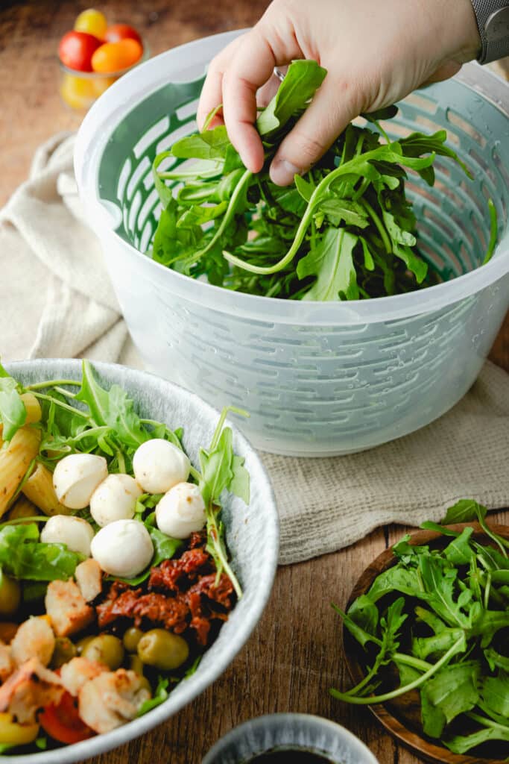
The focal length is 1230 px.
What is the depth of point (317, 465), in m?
0.642
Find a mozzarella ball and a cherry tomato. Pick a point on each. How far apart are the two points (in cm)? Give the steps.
Mozzarella ball: at (123, 548), depth ≈ 49.7 cm
Cherry tomato: at (65, 721), depth ≈ 45.6 cm
Gap in the image plane ≈ 6.1 cm
Depth gap = 49.7 - 45.6 = 4.1 cm
Distance = √(gap in the image plane² + depth gap²) = √(6.1² + 4.1²) = 7.3 cm
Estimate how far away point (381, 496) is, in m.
0.624
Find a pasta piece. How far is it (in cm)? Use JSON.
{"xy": [43, 492], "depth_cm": 53.0}
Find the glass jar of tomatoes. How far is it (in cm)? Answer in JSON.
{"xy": [96, 57], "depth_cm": 94.2}
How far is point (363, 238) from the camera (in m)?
0.595
